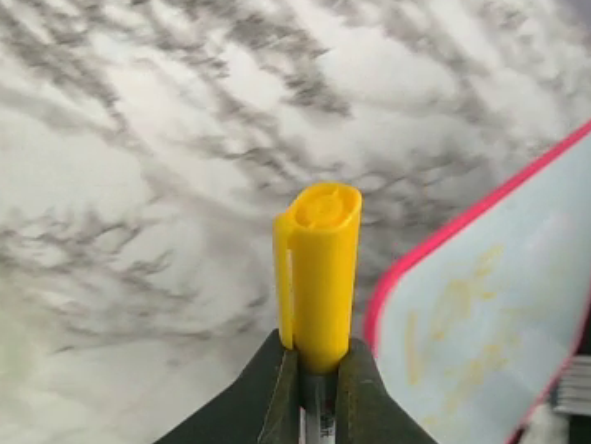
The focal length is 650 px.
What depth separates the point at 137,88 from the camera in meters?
0.418

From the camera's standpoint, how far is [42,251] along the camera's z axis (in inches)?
14.35

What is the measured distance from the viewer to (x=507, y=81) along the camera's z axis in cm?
71.9

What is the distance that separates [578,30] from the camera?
86.3 cm

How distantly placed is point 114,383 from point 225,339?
0.080 m

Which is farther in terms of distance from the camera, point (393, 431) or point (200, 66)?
point (200, 66)

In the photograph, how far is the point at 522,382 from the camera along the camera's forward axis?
54.1 centimetres

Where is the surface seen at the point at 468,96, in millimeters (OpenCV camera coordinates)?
(177, -128, 664)

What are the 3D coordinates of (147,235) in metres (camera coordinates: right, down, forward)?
(-0.091, 0.009, 0.407)

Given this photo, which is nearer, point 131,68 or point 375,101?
point 131,68

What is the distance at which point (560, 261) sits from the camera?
511mm

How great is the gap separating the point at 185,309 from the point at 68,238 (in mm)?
85

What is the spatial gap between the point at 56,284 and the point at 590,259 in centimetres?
47.3

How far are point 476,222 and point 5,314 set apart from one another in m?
0.253

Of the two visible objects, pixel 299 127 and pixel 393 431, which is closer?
pixel 393 431

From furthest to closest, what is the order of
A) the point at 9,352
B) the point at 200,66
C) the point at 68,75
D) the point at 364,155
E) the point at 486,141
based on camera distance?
the point at 486,141 > the point at 364,155 > the point at 200,66 > the point at 68,75 > the point at 9,352

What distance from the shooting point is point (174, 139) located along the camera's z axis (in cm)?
43.0

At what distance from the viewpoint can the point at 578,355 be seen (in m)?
0.694

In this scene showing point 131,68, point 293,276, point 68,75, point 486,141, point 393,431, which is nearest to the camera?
point 393,431

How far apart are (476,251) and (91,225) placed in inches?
8.70

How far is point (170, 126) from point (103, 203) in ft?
0.236

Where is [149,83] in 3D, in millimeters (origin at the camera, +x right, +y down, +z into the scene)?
(-92, -87, 425)

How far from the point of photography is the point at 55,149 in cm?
37.9
